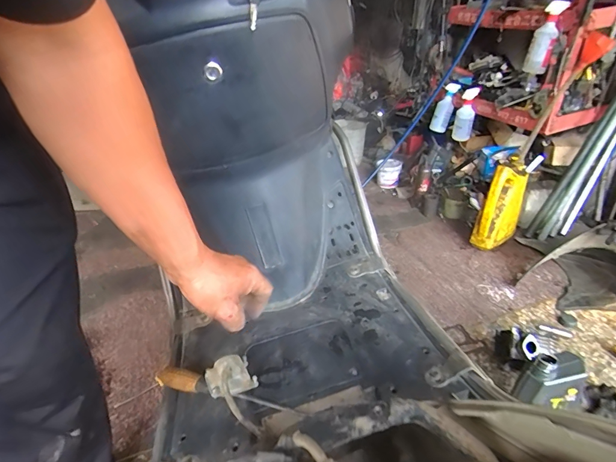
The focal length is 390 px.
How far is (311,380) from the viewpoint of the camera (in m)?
0.57

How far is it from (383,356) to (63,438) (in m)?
0.42

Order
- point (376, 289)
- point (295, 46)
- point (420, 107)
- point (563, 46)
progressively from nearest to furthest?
point (295, 46) < point (376, 289) < point (563, 46) < point (420, 107)

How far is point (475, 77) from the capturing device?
1.70 m

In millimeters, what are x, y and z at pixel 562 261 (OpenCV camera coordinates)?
(878, 107, 1305)

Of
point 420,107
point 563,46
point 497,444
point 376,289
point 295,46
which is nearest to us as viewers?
point 497,444

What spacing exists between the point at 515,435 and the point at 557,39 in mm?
1293

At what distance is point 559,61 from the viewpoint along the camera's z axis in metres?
1.21

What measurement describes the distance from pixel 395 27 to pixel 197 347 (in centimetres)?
233.5

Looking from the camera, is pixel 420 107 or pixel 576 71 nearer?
pixel 576 71

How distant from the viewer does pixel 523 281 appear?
1.23 m

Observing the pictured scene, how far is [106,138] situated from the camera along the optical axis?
0.32m

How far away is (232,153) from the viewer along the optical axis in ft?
2.03

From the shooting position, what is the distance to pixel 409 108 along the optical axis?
217.5cm

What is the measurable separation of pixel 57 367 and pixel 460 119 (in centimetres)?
167.0

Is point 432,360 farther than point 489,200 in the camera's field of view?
No

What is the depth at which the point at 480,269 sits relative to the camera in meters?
1.28

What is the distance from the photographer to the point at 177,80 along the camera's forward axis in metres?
0.51

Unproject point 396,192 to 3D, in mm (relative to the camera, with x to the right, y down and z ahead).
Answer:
(405, -174, 1747)

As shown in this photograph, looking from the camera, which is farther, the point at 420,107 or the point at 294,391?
the point at 420,107

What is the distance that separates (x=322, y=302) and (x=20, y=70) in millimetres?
557

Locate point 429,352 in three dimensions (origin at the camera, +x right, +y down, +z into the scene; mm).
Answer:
(178, 178, 562)

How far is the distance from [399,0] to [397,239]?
1568 millimetres
